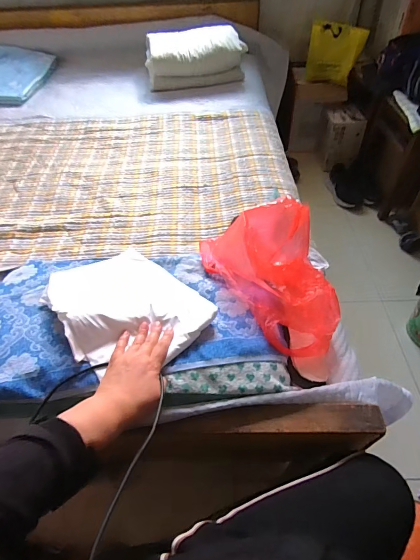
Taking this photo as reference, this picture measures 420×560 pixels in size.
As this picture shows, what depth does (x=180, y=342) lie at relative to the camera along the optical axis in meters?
0.54

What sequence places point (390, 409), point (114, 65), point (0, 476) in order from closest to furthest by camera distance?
point (0, 476) < point (390, 409) < point (114, 65)

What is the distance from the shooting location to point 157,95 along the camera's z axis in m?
1.50

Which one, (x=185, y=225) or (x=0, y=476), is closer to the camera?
(x=0, y=476)

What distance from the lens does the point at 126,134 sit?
1.26 meters

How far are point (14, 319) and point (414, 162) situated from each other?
1.56m

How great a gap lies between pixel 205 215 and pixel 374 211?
1086mm

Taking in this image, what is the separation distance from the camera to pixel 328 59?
1660 millimetres

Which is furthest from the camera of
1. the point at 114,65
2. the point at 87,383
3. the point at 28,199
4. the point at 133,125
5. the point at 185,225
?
the point at 114,65

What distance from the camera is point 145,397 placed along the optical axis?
467 mm

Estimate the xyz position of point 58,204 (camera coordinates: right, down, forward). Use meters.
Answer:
(-0.450, -0.226, 1.003)

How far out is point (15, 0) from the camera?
1.67 meters

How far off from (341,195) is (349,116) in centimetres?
39.7

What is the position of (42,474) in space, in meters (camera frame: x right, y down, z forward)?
(-0.172, 0.199, 0.346)

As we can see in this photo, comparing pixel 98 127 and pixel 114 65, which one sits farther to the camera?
pixel 114 65

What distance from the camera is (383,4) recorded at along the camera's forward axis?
161.7 centimetres

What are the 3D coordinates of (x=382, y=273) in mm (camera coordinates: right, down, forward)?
(703, -26, 1381)

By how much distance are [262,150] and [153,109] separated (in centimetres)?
54.8

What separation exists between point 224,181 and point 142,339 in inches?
25.27

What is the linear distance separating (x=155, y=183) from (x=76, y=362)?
67.9cm

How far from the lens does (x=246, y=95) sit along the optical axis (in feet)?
4.87

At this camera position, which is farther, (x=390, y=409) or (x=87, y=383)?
(x=390, y=409)

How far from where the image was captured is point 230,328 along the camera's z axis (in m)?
0.58
